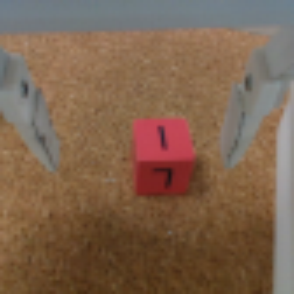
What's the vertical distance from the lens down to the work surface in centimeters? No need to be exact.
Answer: 20 cm
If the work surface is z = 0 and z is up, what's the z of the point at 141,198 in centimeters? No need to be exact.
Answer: 0 cm
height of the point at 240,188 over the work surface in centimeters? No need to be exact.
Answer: 0 cm
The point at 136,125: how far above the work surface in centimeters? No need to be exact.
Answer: 4 cm
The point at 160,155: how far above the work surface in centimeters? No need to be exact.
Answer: 4 cm
